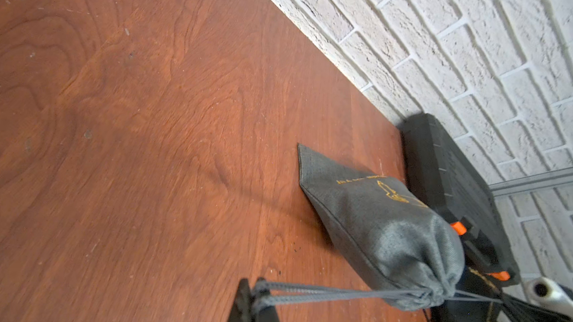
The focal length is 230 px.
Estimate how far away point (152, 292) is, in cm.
17.5
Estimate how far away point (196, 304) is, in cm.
19.0
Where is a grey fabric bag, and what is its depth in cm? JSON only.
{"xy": [399, 245], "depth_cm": 22.2}
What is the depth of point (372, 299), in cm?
32.5
